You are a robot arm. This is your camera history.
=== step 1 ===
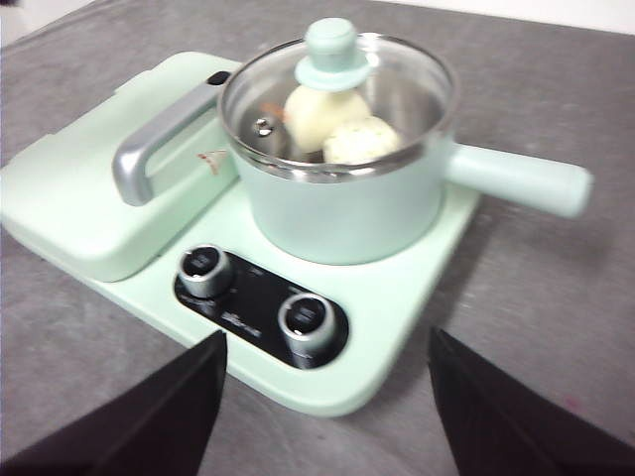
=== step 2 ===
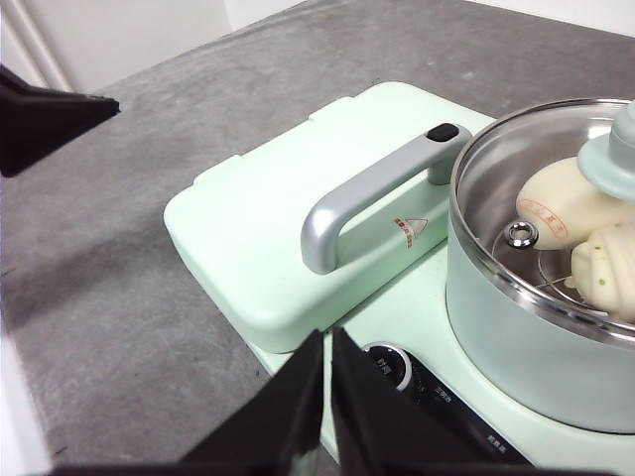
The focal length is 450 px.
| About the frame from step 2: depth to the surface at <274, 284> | 27.2 cm. |
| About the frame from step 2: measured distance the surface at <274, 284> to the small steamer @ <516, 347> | 13.8 cm. |
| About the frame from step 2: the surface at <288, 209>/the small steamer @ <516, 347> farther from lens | The surface at <288, 209>. |
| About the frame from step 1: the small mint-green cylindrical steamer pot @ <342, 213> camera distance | 27.4 cm. |
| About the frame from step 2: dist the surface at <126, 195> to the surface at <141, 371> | 23.5 cm. |
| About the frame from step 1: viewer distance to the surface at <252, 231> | 34.4 cm. |
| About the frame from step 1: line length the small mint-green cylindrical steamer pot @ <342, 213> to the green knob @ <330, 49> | 9.8 cm. |
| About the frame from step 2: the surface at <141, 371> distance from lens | 34.5 cm. |
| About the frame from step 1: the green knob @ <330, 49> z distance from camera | 26.7 cm. |
